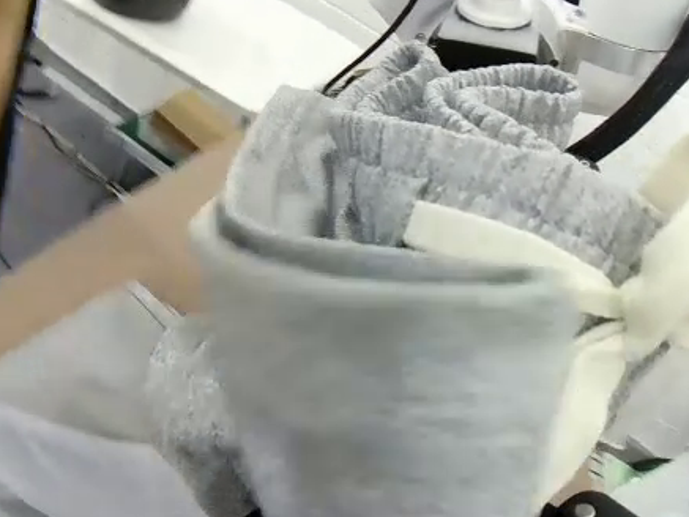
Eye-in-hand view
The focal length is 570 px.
From the lens, the surface at column 32, row 369 is about 14.3 inches away.
Going straight from the surface at column 106, row 364 to the surface at column 130, row 440 covers 2.5 inches.
The vector from the surface at column 331, row 54 to the surface at column 46, row 218 has a length of 36.8 inches.
In this image, the depth of the surface at column 130, row 440 is roughly 14.4 inches.
In this image, the depth of the surface at column 65, row 32 is roughly 64.3 inches.
The distance of the surface at column 32, row 369 from the surface at column 327, row 14 is about 56.3 inches.
The z-distance from the camera to the surface at column 46, row 218 is 56.9 inches.
The surface at column 331, row 54 lies at roughly 42.6 inches from the camera.
